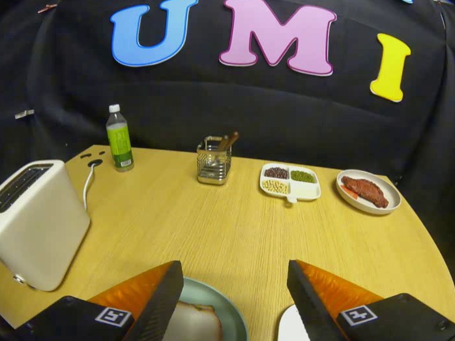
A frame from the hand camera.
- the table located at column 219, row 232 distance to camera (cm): 38.8
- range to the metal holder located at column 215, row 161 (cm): 50.9
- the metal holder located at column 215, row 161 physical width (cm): 8.6
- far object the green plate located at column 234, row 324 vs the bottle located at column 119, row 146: bottle
